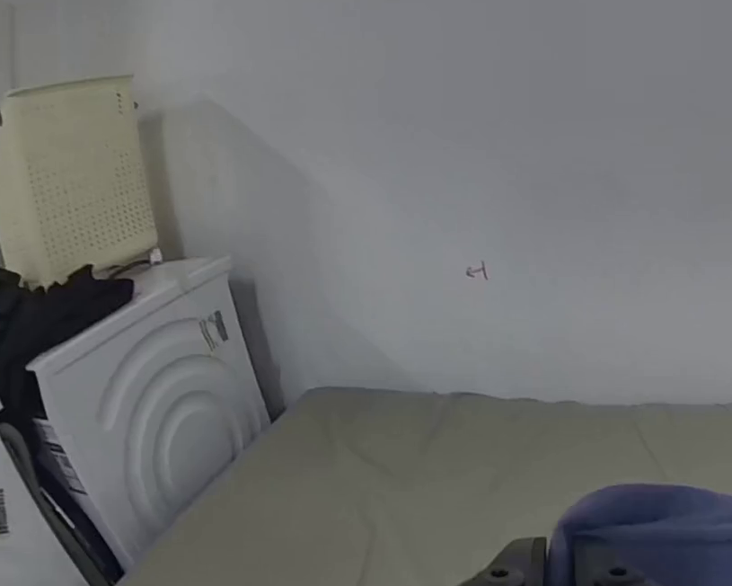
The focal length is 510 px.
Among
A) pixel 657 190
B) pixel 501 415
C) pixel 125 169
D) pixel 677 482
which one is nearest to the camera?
pixel 677 482

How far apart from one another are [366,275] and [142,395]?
56.0 cm

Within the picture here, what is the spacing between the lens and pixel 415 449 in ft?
3.06

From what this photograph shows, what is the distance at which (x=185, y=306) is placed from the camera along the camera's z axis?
1.12 meters

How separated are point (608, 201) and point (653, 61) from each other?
0.29 m

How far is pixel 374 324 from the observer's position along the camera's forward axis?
48.77 inches

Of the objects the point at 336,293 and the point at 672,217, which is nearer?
the point at 672,217

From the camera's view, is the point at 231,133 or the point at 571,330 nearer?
the point at 571,330

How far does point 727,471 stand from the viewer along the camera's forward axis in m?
0.64

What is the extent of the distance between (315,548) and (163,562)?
0.28 m

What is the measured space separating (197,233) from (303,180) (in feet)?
1.34

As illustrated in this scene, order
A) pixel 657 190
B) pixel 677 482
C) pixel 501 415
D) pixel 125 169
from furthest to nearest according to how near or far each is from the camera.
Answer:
pixel 125 169 → pixel 501 415 → pixel 657 190 → pixel 677 482

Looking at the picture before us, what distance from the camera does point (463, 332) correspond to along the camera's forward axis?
3.703 ft

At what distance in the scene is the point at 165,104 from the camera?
1.35 metres

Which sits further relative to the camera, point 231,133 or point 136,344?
point 231,133

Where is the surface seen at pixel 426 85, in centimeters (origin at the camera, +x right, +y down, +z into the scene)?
(10.0, -42.1, 99.7)

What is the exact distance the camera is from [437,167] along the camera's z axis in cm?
103.8

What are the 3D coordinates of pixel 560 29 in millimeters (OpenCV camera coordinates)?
(327, -505, 834)

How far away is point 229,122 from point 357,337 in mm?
630

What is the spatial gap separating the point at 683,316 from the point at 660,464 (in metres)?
0.34

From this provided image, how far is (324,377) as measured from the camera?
1372mm

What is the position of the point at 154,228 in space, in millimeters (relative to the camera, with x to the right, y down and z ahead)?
(-574, -168, 1323)

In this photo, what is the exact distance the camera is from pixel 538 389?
1086mm
